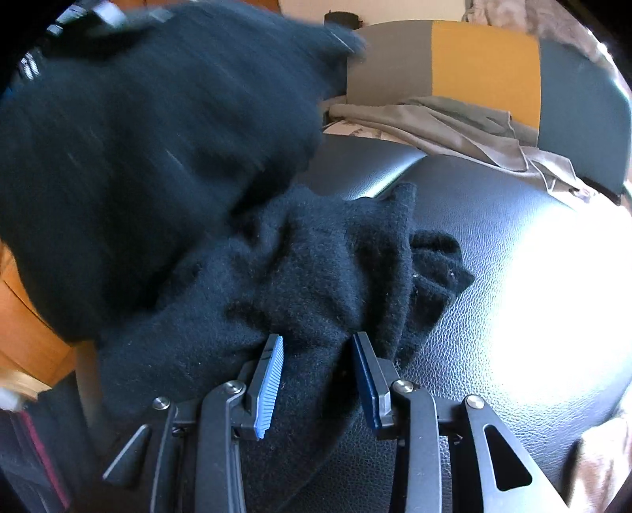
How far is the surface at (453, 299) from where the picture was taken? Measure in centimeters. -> 14.1 centimeters
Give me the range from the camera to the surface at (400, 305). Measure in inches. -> 5.1 inches
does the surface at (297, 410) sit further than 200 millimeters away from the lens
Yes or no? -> No
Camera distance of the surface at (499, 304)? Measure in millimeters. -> 134 millimeters
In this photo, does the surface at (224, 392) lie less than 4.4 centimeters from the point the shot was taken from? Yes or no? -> No
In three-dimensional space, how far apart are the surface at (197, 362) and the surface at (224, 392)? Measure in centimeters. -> 5.0 centimeters
